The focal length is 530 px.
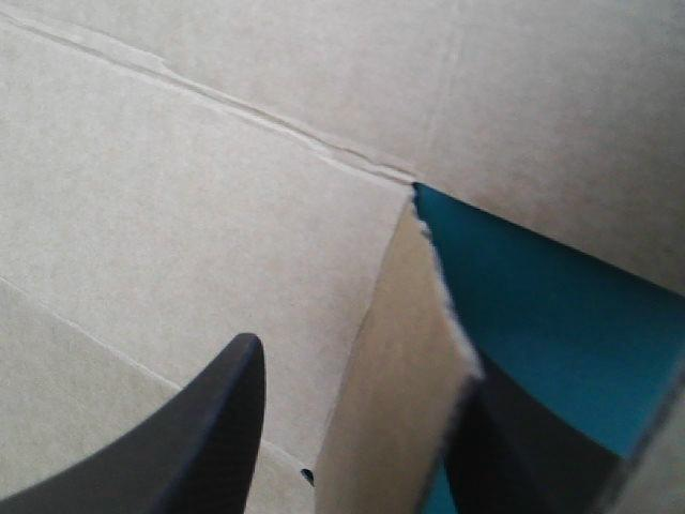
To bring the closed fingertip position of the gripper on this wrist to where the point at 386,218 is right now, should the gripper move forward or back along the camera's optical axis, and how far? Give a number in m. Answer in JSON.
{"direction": "forward", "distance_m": 0.025}

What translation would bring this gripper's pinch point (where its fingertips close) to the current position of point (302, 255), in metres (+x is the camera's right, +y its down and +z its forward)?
(-0.013, -0.025, 0.038)

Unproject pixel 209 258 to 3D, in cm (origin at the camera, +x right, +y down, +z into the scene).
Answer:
(-4.4, 0.9, 17.6)

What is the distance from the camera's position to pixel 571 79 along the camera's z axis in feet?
0.396

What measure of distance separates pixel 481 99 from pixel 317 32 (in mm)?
48

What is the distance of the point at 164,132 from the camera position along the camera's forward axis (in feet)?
0.570

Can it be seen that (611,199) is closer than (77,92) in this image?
Yes

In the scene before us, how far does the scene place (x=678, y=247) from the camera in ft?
0.392

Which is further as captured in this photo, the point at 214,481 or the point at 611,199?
the point at 611,199

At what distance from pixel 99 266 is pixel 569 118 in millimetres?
167

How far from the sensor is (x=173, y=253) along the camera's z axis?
18.2 centimetres

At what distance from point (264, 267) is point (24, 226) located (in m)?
0.113

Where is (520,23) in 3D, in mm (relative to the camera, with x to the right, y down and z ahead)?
(41, -48, 122)

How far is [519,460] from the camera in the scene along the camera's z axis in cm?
7.2

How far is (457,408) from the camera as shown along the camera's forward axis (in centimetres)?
10.1

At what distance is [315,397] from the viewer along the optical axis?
0.170 meters

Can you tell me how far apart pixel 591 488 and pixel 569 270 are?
0.074 meters

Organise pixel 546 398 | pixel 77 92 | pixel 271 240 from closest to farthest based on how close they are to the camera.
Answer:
pixel 546 398
pixel 271 240
pixel 77 92

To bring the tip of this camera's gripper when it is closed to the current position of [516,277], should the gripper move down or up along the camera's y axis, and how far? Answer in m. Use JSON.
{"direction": "up", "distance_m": 0.020}

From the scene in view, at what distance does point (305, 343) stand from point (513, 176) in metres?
0.081

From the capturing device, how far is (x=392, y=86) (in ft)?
0.453

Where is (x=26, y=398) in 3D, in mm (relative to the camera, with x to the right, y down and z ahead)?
(-144, 76, 244)

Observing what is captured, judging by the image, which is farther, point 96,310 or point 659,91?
point 96,310

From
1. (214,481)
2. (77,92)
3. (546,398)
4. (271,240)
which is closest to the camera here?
(214,481)

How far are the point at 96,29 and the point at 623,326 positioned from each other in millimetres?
180

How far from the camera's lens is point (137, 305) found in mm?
195

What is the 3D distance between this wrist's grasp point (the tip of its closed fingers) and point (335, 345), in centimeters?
4.1
